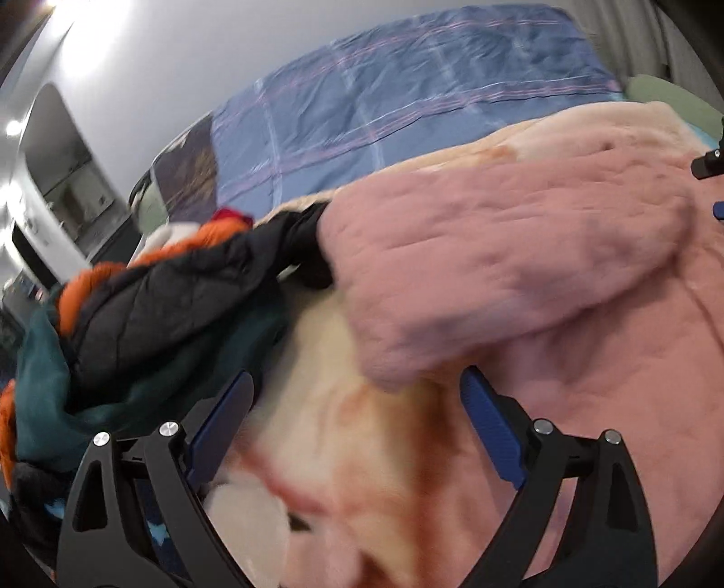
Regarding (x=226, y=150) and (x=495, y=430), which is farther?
(x=226, y=150)

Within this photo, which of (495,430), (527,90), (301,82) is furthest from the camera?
(301,82)

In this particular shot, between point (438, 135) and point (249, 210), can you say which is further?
point (249, 210)

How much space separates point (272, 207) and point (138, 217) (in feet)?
3.188

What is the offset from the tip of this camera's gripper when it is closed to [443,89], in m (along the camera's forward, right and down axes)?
(0.527, 0.259, -0.674)

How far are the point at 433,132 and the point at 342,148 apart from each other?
0.283 metres

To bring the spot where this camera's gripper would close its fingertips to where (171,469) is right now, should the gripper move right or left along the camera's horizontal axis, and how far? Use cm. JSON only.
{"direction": "left", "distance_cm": 4.8}

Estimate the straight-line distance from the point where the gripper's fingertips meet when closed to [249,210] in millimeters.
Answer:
810

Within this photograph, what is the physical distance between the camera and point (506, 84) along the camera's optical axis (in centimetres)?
59.4

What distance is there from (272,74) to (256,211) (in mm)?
570

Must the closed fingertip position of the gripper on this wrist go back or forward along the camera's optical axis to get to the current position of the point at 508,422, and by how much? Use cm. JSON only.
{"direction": "back", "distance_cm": 5.6}

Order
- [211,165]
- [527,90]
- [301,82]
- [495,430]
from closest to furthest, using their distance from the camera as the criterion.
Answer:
[495,430] → [527,90] → [301,82] → [211,165]

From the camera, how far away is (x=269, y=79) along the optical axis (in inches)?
30.30

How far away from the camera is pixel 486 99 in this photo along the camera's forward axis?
620 millimetres

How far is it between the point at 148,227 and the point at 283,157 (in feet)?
2.948

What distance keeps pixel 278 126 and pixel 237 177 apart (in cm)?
23.0

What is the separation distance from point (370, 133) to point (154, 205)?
1.072 m

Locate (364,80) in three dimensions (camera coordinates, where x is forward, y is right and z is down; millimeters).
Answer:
(714, 16, -706)

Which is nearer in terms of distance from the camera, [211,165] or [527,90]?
[527,90]

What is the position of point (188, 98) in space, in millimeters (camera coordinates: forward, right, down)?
(830, -762, -881)

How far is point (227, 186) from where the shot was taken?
856mm

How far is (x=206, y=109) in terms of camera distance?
875 millimetres

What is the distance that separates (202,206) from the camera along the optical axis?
95.6 centimetres

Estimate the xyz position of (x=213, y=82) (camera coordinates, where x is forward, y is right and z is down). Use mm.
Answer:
(790, -613, -902)

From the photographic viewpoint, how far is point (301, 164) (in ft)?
2.599

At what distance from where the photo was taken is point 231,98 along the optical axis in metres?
0.816

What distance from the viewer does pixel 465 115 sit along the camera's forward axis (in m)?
0.623
